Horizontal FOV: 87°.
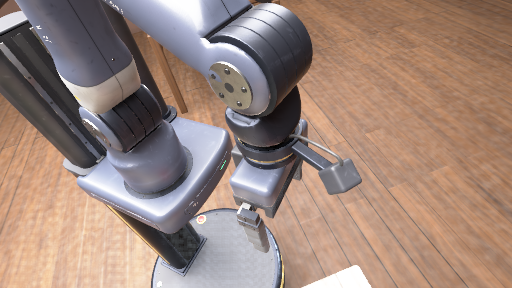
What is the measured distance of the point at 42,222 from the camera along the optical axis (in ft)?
5.881

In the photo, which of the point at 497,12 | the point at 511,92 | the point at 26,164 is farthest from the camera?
the point at 497,12

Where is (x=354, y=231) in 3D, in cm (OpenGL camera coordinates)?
(53.0, -47.1, -146.0)

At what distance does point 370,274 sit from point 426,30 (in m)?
2.558

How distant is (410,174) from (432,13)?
2292 mm

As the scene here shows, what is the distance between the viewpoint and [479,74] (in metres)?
2.174

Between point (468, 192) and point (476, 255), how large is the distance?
36.7cm

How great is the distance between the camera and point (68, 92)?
1.921 feet

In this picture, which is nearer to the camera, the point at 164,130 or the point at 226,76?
the point at 226,76

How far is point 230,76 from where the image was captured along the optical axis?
19.0 centimetres

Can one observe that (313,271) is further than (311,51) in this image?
Yes

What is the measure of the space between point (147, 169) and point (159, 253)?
0.674 meters

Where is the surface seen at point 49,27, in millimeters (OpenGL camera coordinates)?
(-252, 142, -332)

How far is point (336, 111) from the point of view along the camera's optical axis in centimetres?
211.7

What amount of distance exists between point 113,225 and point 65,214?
39.7cm

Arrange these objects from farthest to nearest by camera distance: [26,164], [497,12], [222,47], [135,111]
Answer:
[497,12] → [26,164] → [135,111] → [222,47]

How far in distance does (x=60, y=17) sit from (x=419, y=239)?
1.636m

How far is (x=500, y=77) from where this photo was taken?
211.5 centimetres

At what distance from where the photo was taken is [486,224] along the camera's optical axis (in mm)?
1389

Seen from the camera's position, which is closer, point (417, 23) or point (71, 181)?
point (71, 181)

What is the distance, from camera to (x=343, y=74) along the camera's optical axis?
2431mm

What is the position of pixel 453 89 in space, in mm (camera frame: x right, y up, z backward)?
(1528, 422, -2099)

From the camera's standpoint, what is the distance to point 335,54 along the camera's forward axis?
2672 mm
